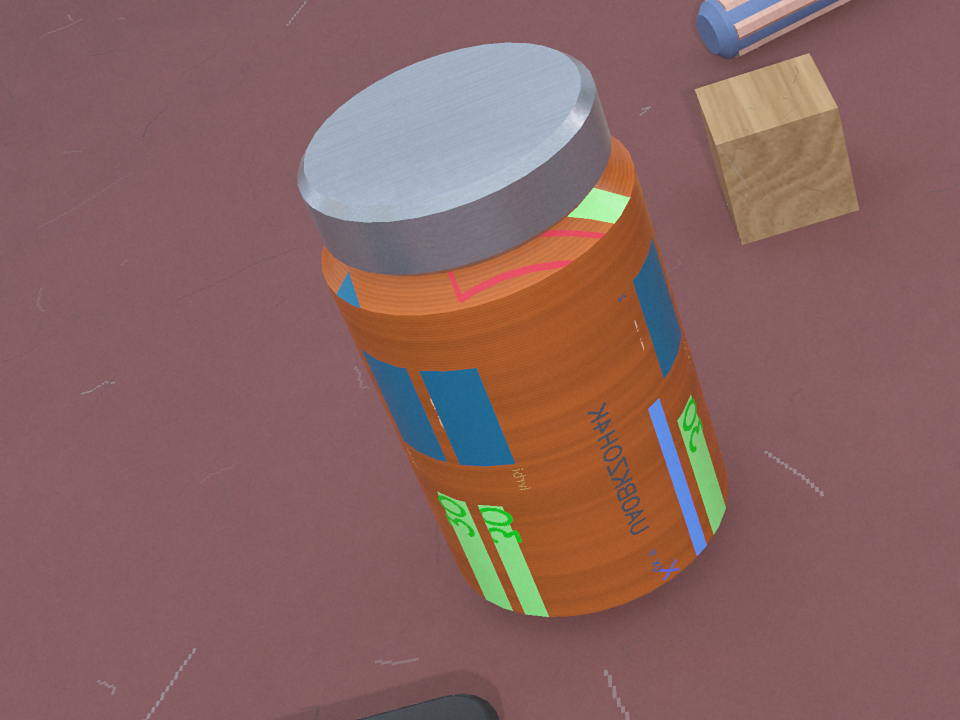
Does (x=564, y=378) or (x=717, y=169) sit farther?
(x=717, y=169)

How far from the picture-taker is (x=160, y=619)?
36.0 cm

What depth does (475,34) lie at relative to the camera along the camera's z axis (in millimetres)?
548

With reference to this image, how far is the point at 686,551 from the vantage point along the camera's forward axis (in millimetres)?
311

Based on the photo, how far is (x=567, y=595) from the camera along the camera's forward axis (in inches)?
12.14

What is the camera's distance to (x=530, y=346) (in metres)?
0.272

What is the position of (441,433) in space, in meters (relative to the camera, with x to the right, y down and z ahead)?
(-0.007, 0.013, 0.289)

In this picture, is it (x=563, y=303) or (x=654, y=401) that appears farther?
(x=654, y=401)

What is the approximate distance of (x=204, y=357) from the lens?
44.1 cm

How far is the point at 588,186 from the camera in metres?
0.269

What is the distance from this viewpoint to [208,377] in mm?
432

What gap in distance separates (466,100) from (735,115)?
0.130 metres

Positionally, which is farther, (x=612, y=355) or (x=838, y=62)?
(x=838, y=62)

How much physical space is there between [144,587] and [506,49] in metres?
0.159

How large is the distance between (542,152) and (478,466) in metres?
0.063

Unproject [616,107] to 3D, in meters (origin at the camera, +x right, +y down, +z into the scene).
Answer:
(0.041, -0.076, 0.477)

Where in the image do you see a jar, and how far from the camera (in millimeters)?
(519, 325), 269 millimeters

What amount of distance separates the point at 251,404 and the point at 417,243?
0.538ft
